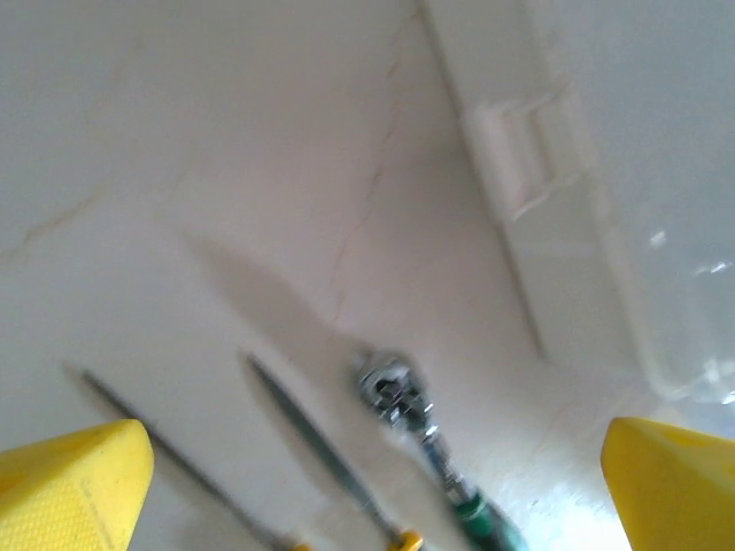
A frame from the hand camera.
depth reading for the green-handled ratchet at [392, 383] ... 19.8 cm
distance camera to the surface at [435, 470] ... 21.8 cm
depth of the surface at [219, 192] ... 18.8 cm
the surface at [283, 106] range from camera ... 20.3 cm
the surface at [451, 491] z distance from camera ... 21.9 cm
